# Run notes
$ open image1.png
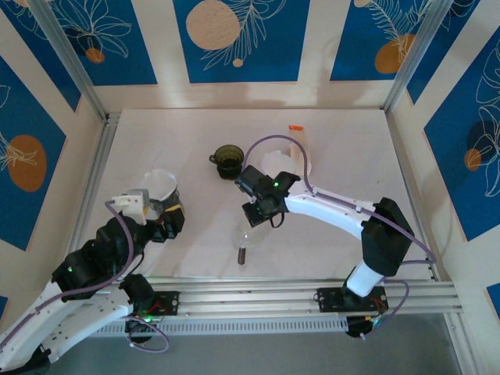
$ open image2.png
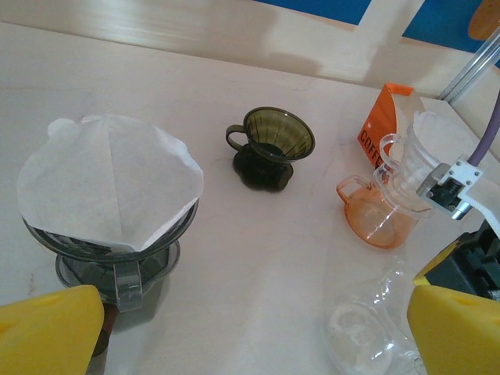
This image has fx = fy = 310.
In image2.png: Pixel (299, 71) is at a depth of 28.9 inches.
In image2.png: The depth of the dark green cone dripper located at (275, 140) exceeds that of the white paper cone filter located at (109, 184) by 10.6 inches.
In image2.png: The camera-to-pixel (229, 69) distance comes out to 25.5 inches.
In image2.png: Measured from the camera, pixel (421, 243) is 19.2 inches away.
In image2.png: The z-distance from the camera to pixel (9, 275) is 11.9 inches.
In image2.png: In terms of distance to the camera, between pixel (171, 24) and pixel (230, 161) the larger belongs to pixel (171, 24).
